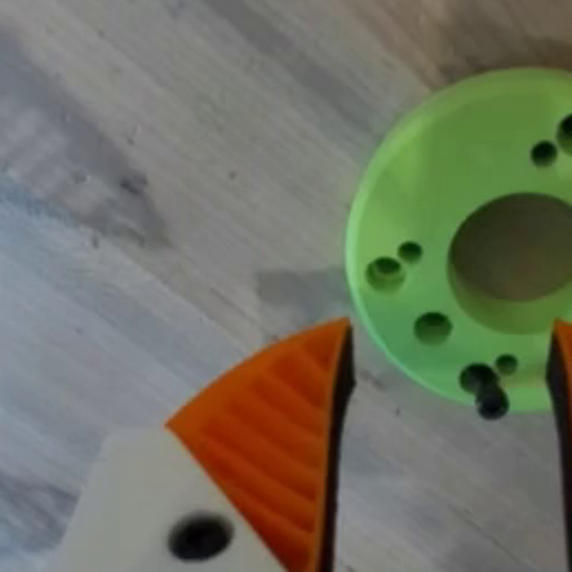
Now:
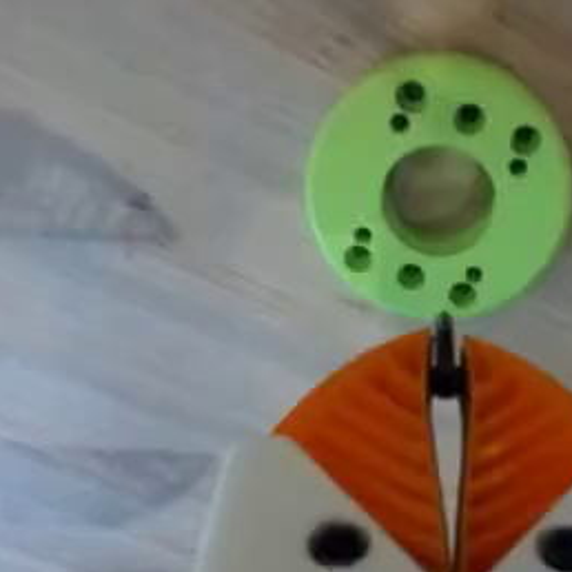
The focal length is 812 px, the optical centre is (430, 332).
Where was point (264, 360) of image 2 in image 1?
hidden
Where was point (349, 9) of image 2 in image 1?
[493, 20]
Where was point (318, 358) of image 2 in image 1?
hidden
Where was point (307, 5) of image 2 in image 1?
out of view
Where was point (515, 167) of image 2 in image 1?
out of view
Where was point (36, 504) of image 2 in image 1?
out of view
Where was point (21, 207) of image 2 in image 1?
out of view
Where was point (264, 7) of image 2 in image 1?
out of view
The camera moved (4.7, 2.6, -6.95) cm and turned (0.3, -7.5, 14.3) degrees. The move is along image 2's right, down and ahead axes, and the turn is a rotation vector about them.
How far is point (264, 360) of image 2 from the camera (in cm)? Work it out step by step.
Match in image 1: hidden, so can't triangulate
Depth ≈ 32.5 cm
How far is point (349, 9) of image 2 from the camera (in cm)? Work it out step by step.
Match in image 1: (493, 20)
Lens distortion: small
Without the rotation = (493, 20) rotated by (-0.3, 7.5, -14.3) degrees = (520, 2)
Disparity in x = 520 - 349 = 171 px
Pixels from centre = 520 - 430 = 90 px
Depth = (focal length × move right - pixels from centre × move ahead) / disparity = (812 × 4.7 - 90 × (-6.95)) / 171 = (3816.4 - (-625.5)) / 171 = 4441.9 / 171 = 26.0 cm
